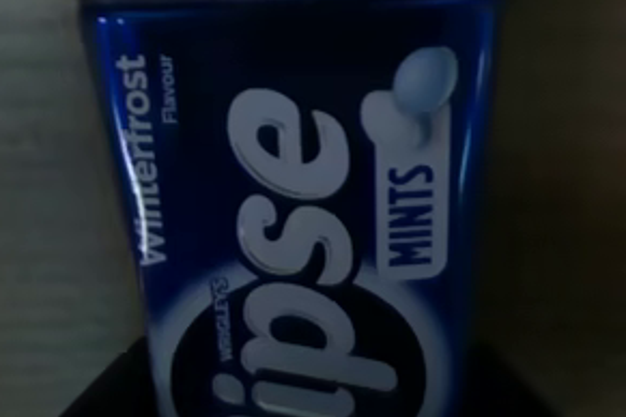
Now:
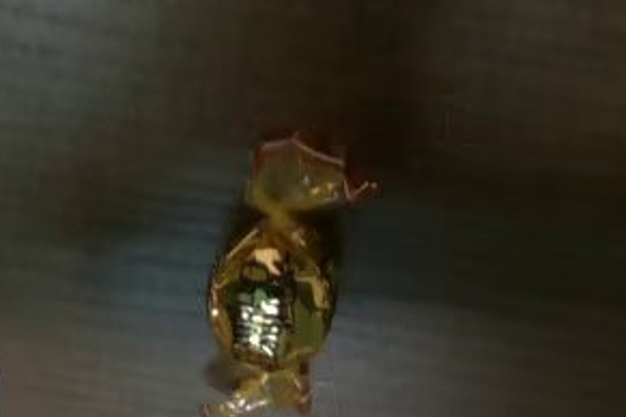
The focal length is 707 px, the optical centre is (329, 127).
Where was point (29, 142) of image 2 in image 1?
out of view
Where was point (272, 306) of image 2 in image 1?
out of view
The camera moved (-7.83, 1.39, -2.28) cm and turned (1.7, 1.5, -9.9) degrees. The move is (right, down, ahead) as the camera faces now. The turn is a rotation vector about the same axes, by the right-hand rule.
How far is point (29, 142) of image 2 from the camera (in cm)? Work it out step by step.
In image 1: out of view, so can't triangulate
Depth by eye: about 11.6 cm
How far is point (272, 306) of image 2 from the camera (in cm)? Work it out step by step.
In image 1: out of view, so can't triangulate
Depth by eye: about 11.0 cm
